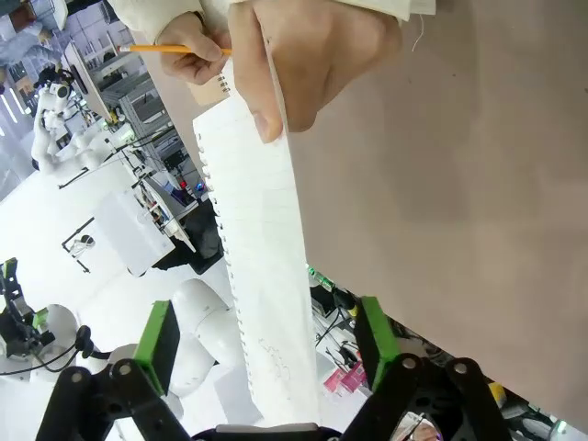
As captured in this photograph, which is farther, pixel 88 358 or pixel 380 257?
pixel 88 358

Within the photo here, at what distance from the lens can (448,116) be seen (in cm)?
20.5

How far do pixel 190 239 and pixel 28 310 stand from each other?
7.277ft

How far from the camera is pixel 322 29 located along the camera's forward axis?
4.42 inches

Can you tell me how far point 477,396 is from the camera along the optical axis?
0.08 m

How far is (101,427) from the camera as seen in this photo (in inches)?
3.41

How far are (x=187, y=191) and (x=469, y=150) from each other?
2823 millimetres

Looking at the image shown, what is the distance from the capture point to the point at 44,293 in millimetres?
2254

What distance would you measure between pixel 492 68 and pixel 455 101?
0.04 m

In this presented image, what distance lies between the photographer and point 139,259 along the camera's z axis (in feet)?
7.46

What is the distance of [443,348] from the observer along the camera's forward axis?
416 millimetres

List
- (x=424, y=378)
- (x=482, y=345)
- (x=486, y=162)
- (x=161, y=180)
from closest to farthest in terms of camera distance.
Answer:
(x=424, y=378)
(x=486, y=162)
(x=482, y=345)
(x=161, y=180)

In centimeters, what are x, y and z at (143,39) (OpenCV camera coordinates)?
(-29.0, -36.6, 52.4)

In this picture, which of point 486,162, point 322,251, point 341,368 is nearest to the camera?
point 486,162

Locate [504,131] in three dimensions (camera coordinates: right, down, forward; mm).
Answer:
(134, -62, 177)

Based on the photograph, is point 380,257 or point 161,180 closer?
point 380,257

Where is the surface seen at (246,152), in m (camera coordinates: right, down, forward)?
(-0.024, -0.039, 0.167)

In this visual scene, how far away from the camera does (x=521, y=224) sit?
208 mm

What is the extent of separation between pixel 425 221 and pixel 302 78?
0.707ft

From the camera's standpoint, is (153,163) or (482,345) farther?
(153,163)

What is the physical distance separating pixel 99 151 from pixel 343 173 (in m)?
2.07

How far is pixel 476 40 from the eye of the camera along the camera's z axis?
0.15m

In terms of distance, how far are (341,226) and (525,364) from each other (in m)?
0.29
